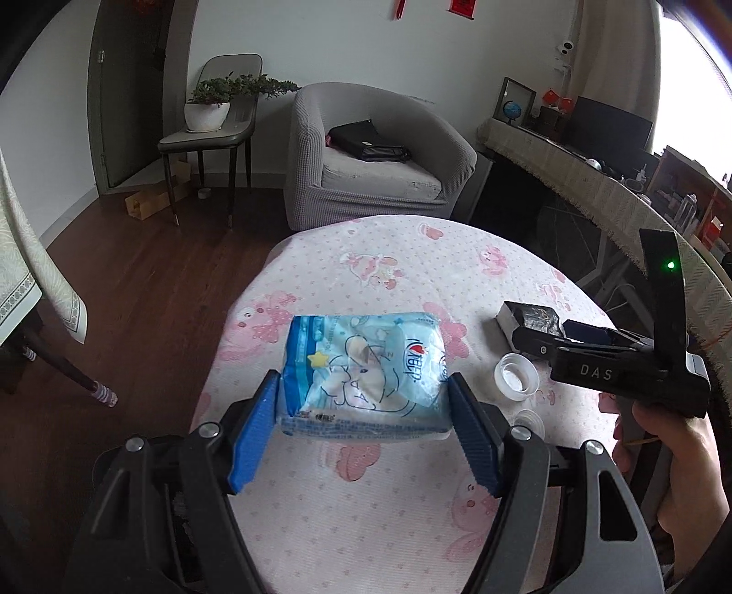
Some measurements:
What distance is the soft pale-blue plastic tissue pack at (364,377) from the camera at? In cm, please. About 10.9cm
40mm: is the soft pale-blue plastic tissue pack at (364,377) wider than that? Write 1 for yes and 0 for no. 1
